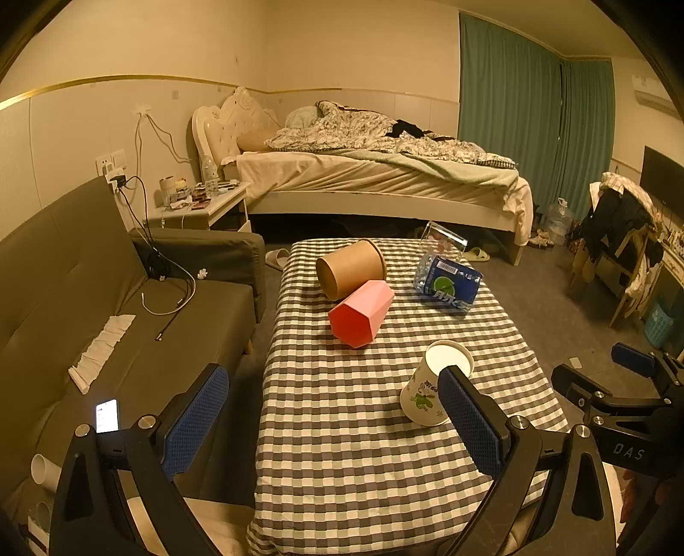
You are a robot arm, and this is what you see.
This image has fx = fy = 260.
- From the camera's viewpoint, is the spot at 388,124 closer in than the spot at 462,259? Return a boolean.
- false
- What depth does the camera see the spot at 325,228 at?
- 1.761 m
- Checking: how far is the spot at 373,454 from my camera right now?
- 0.233 m
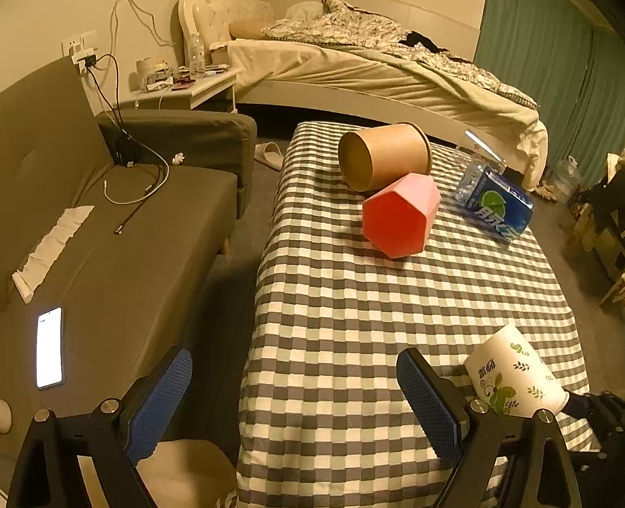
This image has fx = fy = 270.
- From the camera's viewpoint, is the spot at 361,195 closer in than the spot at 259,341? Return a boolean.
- false
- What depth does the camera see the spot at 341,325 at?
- 0.204 m
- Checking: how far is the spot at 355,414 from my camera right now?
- 0.158 m
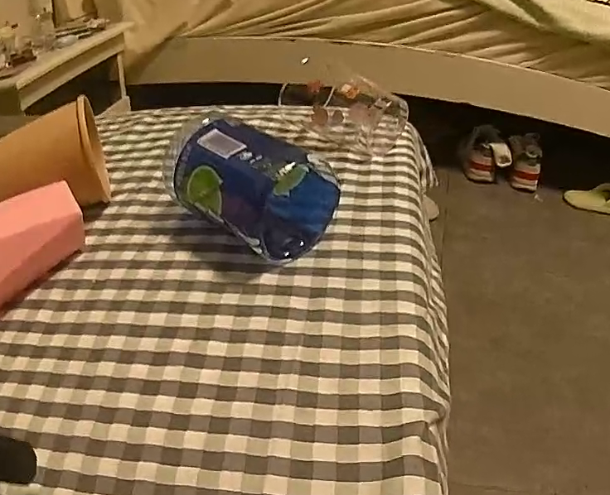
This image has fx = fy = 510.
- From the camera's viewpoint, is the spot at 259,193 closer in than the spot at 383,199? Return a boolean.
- true
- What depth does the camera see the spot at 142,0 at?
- 1.370 m
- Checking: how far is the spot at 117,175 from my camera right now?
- 0.429 m
